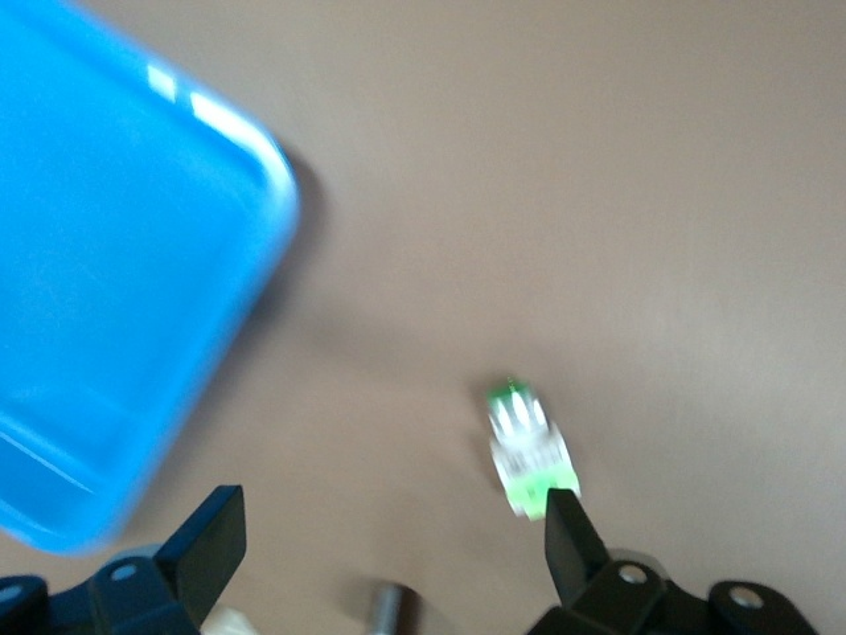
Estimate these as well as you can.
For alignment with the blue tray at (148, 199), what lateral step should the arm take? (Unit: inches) 5.7 left
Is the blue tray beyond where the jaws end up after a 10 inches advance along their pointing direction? No
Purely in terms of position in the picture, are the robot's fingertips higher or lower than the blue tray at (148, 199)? Lower
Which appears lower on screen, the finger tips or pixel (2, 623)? Pixel (2, 623)
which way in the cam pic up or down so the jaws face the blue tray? up
